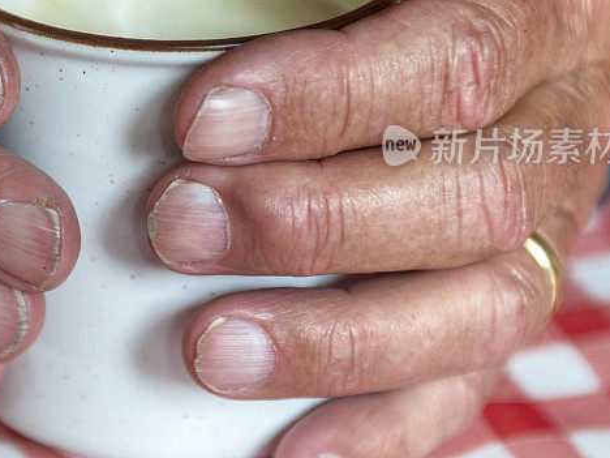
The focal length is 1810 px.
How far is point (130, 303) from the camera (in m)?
0.291
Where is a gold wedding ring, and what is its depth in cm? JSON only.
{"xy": [546, 265], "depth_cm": 33.1}
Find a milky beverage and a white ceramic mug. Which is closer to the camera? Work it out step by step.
Milky beverage: pixel (175, 3), depth ~ 32.7 cm
White ceramic mug: pixel (133, 141), depth ~ 28.0 cm
Comparison: 28.0 < 32.7
Answer: white ceramic mug
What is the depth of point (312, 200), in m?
0.288
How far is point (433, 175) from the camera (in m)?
0.299
